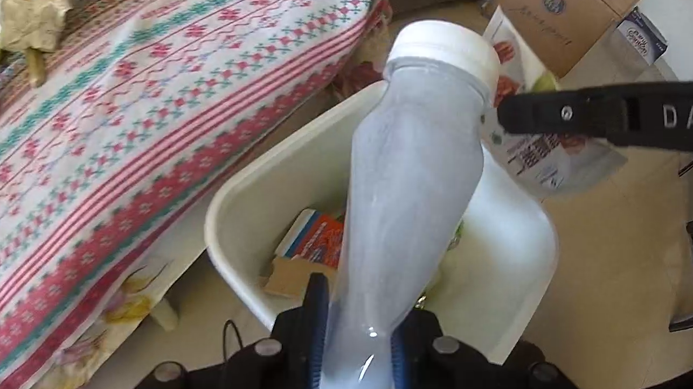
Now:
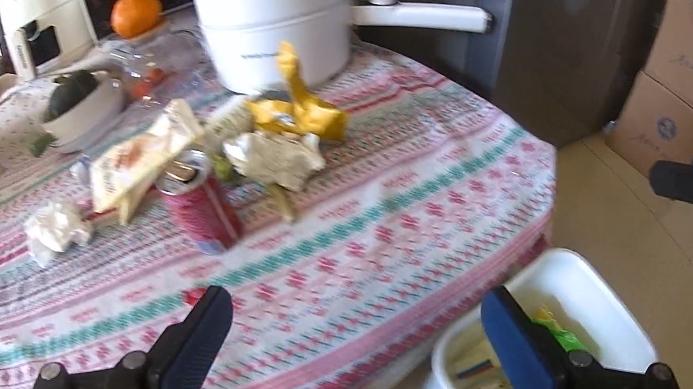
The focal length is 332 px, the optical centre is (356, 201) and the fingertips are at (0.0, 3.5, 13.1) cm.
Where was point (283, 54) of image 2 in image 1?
out of view
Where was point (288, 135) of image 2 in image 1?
out of view
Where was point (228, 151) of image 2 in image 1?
out of view
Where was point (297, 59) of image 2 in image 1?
out of view
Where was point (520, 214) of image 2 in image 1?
[315, 22]
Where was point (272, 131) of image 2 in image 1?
out of view
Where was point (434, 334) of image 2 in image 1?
[190, 195]
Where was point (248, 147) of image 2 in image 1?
[0, 14]
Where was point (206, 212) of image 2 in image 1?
out of view
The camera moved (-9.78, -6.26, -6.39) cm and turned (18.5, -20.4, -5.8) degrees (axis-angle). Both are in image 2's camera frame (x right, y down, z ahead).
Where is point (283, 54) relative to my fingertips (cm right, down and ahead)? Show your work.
In image 1: out of view, so can't triangulate
Depth by eye ≈ 26.5 cm
Right of the camera ≈ -6.4 cm
Down from the camera ≈ -12.8 cm
From the fingertips = (right, down, depth) - fingertips = (-6.4, -12.8, 26.5) - (0.0, 3.5, 13.1) = (-6.4, -16.3, 13.4) cm
Is that point where the fingertips would close? no
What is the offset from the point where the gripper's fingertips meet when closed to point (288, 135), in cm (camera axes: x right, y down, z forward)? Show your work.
In image 1: out of view, so can't triangulate
Depth by eye ≈ 32.1 cm
Right of the camera ≈ -6.8 cm
Down from the camera ≈ -6.5 cm
From the fingertips = (right, down, depth) - fingertips = (-6.8, -6.5, 32.1) - (0.0, 3.5, 13.1) = (-6.8, -10.0, 19.0) cm
Is that point where the fingertips would close? no
